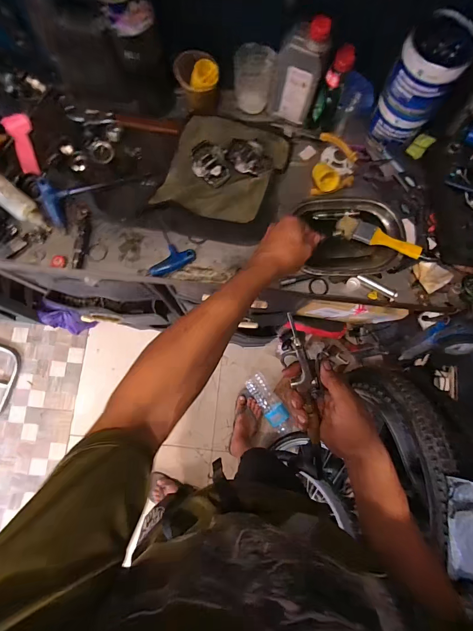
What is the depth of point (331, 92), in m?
0.56
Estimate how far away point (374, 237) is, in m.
0.57
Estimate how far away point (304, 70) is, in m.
0.55
